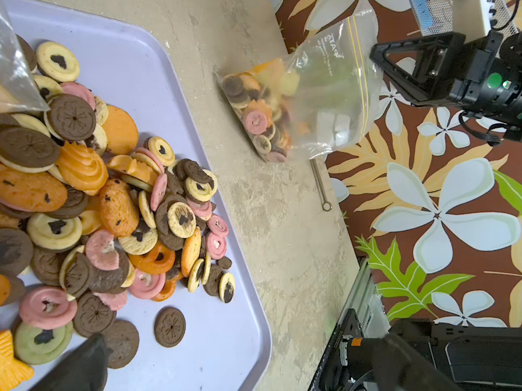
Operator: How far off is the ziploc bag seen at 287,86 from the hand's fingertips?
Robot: Close to 336 millimeters.
